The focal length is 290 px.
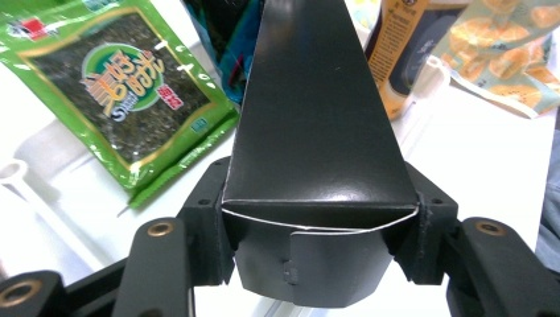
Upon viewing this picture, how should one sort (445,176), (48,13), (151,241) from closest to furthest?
(151,241), (48,13), (445,176)

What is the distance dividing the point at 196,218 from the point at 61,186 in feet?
0.631

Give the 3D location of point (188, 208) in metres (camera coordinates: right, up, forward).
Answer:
(-0.023, -0.013, 0.073)

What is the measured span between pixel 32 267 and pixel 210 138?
0.141 metres

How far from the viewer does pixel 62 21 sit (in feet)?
0.621

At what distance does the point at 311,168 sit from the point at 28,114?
28.0 cm

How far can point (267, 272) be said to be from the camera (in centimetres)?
8.6

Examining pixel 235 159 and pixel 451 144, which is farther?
pixel 451 144

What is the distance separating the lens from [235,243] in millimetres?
81

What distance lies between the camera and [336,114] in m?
0.096

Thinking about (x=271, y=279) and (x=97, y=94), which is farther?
(x=97, y=94)

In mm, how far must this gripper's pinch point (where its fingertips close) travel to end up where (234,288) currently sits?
111

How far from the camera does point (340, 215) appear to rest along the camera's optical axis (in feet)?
0.238

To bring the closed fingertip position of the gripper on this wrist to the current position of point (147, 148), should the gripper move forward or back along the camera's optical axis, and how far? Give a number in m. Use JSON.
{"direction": "forward", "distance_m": 0.091}

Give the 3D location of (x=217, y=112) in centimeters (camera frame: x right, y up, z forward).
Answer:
(-5.1, 3.7, 23.6)

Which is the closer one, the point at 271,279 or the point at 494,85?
the point at 271,279

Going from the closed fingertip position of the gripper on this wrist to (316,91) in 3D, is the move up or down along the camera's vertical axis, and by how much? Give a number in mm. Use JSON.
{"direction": "up", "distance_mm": 32}

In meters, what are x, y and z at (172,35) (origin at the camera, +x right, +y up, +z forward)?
(-0.085, 0.098, 0.226)

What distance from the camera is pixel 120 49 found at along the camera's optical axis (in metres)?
0.206

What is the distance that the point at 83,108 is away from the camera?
0.190m

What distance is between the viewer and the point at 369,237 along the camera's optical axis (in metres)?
0.072

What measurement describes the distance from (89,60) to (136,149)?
69 mm

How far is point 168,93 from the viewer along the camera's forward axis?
220 mm

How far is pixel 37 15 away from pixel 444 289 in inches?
12.75

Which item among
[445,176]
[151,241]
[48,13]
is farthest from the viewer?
[445,176]

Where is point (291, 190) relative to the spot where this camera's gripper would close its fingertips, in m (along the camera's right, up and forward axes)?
(-0.007, -0.002, -0.037)
